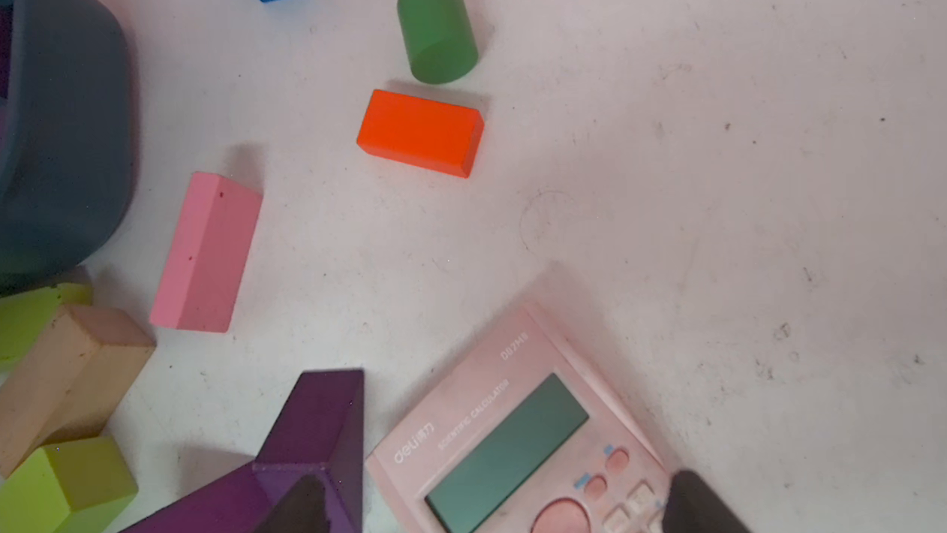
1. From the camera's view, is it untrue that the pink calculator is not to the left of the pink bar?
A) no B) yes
A
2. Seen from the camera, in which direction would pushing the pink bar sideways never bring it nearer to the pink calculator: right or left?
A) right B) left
B
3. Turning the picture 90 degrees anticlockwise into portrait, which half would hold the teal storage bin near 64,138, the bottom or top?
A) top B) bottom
B
